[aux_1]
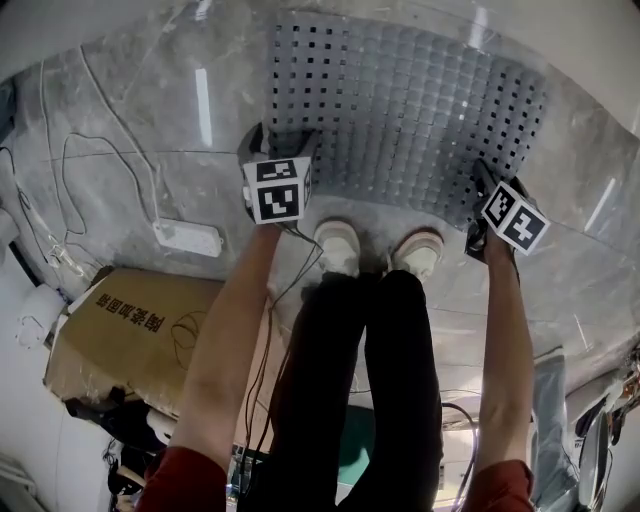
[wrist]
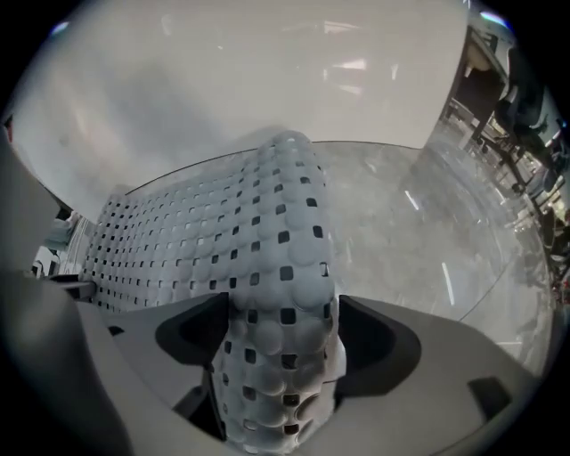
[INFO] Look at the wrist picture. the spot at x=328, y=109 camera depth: 173 mm
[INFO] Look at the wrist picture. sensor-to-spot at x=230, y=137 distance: 212 mm
